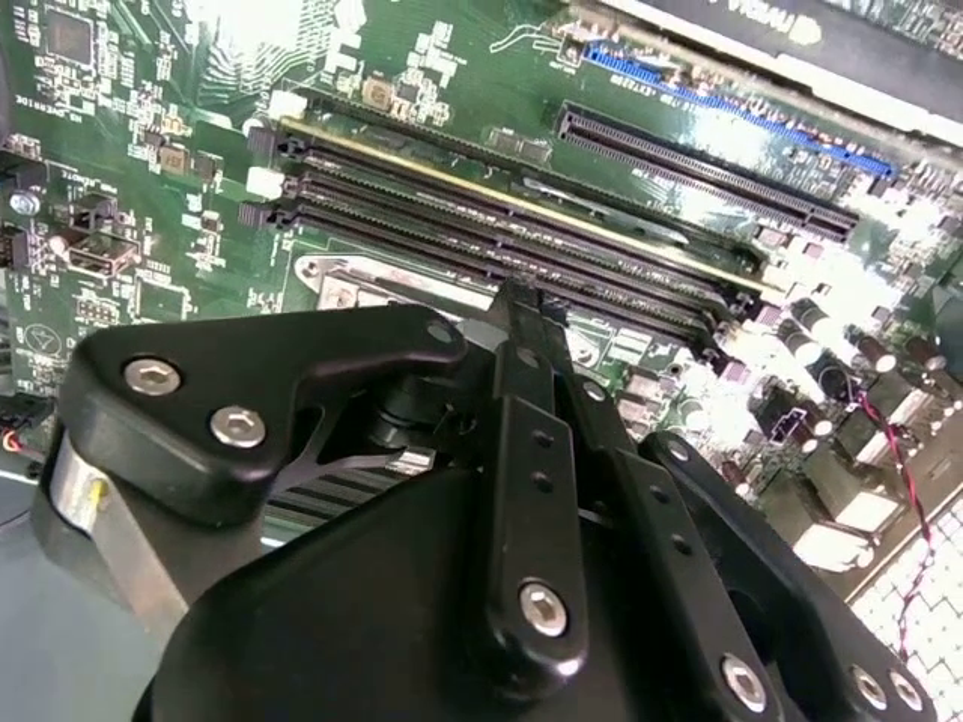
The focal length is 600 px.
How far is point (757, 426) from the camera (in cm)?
21.5
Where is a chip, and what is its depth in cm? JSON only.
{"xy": [68, 33], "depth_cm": 15.7}
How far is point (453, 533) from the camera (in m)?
0.076
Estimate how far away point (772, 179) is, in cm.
16.7
